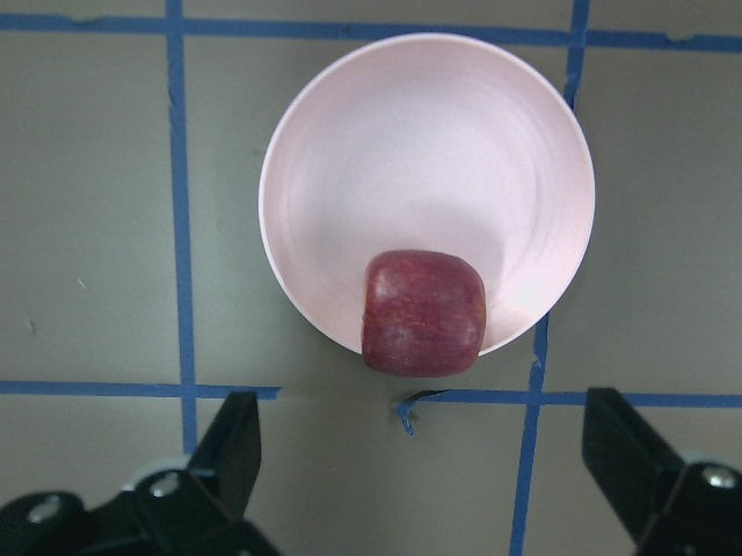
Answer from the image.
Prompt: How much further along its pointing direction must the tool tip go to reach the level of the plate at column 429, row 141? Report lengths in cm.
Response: ~19.3 centimetres

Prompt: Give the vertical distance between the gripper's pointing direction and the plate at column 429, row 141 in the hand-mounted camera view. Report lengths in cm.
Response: Up by 8.3 centimetres

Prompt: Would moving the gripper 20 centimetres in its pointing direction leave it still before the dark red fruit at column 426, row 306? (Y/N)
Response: N

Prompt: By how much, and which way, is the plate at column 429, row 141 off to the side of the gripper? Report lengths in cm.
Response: Right by 1.4 centimetres

